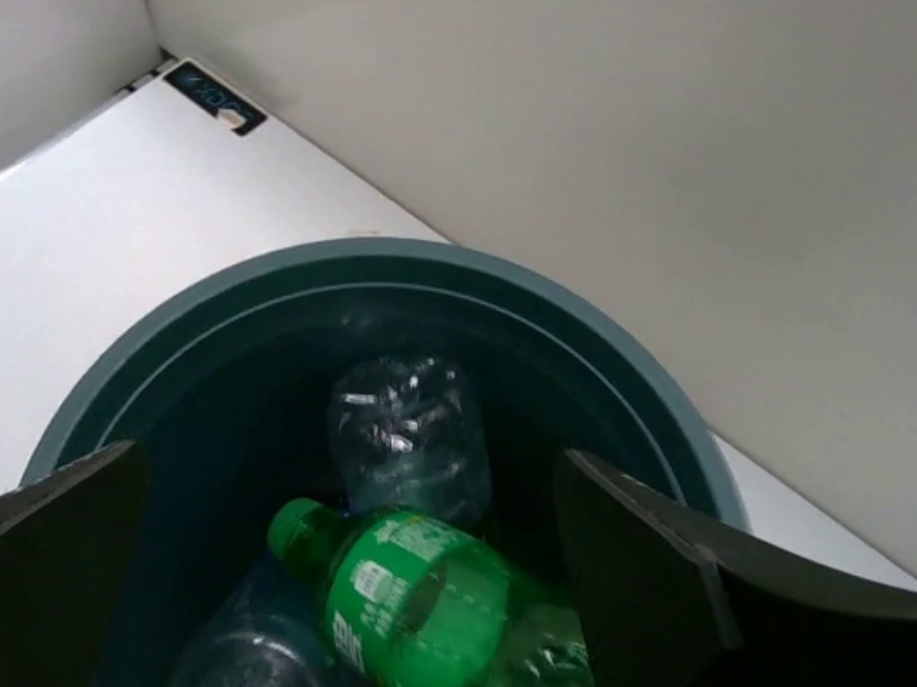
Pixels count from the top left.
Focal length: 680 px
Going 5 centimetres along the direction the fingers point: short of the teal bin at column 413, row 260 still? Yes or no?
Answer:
yes
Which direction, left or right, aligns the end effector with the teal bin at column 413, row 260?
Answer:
right
